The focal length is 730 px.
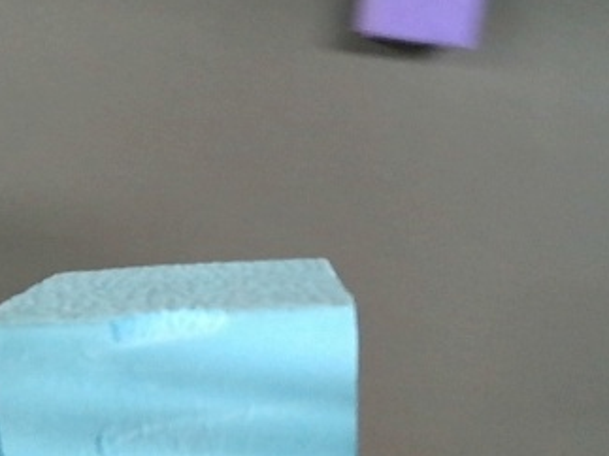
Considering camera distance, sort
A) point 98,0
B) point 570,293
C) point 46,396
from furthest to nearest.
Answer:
point 570,293 → point 98,0 → point 46,396

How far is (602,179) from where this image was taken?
537 millimetres

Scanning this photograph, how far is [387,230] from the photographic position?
0.54m

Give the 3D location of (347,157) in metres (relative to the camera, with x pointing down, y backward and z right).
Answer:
(-0.050, -0.522, 0.029)

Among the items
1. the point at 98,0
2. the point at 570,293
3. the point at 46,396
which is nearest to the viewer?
the point at 46,396

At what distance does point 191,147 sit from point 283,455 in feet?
1.40

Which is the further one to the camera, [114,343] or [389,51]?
[389,51]

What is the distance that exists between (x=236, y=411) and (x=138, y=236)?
1.437ft

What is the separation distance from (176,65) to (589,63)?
282 mm

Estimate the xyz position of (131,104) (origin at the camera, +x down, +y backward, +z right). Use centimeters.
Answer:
(-8.7, -50.5, -12.2)

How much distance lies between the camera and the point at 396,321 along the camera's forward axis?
0.55 meters

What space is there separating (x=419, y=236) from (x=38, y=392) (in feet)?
1.49

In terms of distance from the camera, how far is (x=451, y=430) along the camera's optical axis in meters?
0.57

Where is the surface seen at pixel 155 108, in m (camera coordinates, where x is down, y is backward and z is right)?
(-0.084, -0.507, -0.105)

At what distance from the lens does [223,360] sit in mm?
102

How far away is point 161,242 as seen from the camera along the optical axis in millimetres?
528

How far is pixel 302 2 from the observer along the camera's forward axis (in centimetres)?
49.8

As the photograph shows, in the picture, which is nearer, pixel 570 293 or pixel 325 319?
pixel 325 319

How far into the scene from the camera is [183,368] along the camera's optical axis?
0.335 feet

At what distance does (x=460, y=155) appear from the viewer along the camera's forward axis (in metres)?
0.53

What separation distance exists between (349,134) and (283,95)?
5.4cm

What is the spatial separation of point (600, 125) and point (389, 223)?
0.16 m
